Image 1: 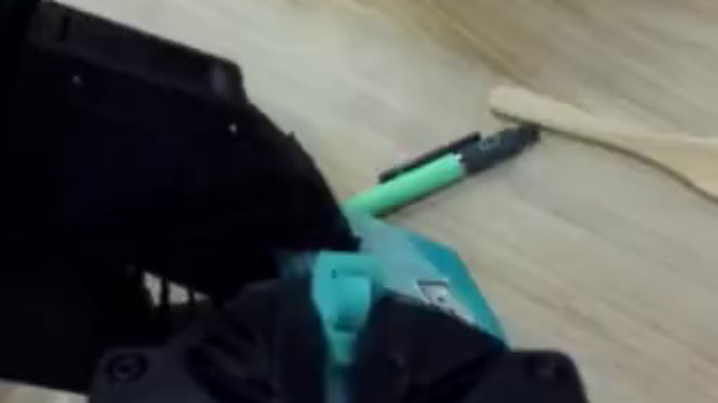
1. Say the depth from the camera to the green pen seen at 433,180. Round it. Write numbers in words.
Thirty-three centimetres.
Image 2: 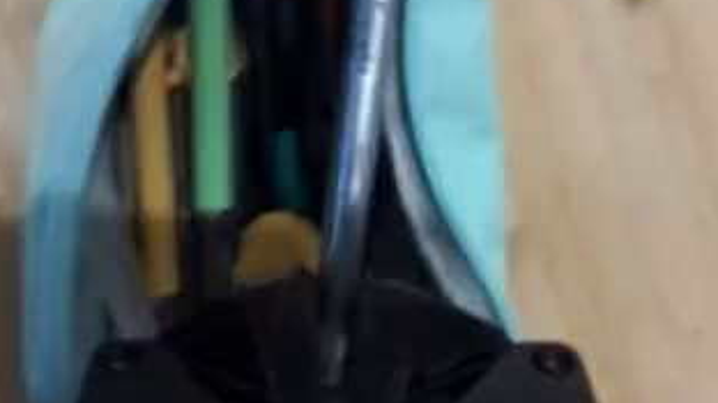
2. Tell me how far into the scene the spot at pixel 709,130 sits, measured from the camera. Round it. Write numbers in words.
Thirty-four centimetres.
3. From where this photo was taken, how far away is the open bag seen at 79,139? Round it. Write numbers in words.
Seventeen centimetres.
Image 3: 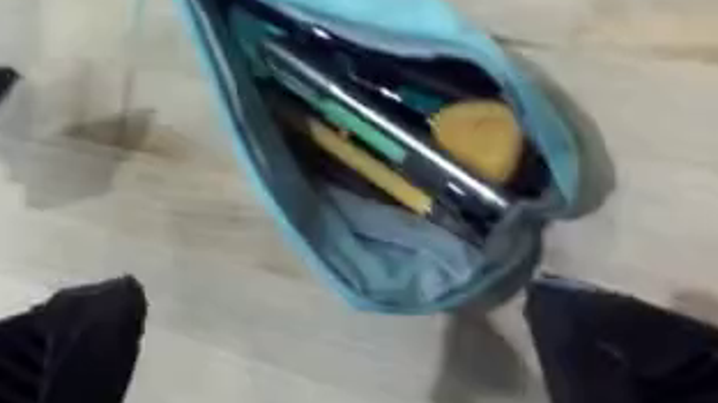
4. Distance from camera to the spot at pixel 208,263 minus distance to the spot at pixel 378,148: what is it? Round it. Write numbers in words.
Seven centimetres.
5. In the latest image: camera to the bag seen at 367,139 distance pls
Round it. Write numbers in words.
Thirty-nine centimetres.
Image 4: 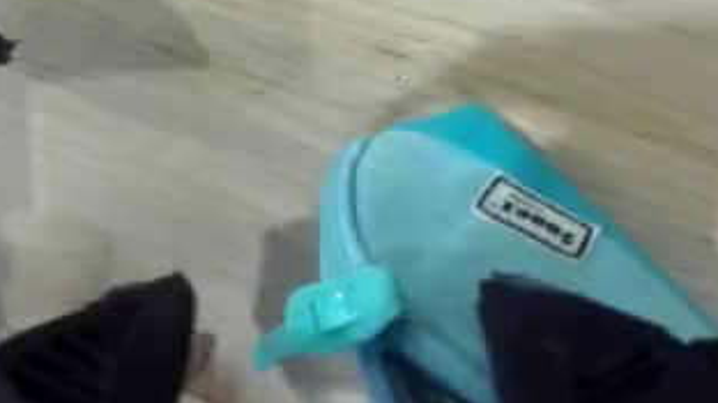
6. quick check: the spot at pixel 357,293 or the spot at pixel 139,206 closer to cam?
The spot at pixel 357,293.
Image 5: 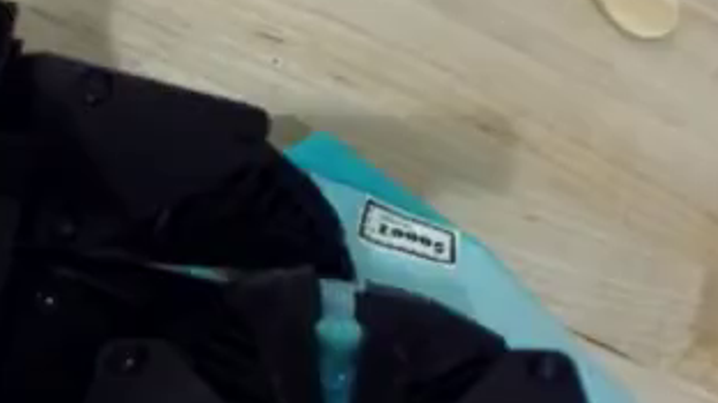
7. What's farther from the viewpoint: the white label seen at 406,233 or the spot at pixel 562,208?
The spot at pixel 562,208.
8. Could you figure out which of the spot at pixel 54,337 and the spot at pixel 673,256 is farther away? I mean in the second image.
The spot at pixel 673,256.
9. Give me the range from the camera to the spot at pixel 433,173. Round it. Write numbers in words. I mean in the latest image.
Thirty-two centimetres.
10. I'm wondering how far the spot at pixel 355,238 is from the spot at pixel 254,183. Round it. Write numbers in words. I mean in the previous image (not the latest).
Eight centimetres.
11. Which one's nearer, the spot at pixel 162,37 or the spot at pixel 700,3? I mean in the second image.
The spot at pixel 162,37.
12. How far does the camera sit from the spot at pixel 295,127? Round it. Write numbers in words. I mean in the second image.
Twenty-three centimetres.
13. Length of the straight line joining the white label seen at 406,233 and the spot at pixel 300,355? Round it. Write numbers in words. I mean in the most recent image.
Eight centimetres.
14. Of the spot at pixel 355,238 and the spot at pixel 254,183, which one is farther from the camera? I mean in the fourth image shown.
The spot at pixel 254,183.
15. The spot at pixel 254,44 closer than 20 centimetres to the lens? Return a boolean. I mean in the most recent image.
False
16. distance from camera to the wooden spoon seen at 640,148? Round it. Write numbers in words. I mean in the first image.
Thirty-two centimetres.
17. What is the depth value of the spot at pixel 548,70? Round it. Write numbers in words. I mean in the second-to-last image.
Twenty-eight centimetres.
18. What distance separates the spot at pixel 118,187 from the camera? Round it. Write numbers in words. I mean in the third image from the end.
Forty-eight centimetres.
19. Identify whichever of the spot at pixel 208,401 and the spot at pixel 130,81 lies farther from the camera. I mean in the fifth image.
The spot at pixel 130,81.
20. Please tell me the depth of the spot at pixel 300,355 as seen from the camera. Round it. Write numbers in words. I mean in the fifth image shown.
Seventeen centimetres.
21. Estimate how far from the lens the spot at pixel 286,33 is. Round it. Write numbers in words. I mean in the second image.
Twenty-three centimetres.
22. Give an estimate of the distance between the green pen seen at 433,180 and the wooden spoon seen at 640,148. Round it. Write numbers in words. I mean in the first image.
Eight centimetres.
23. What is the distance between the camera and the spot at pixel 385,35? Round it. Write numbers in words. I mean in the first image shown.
Thirty-seven centimetres.
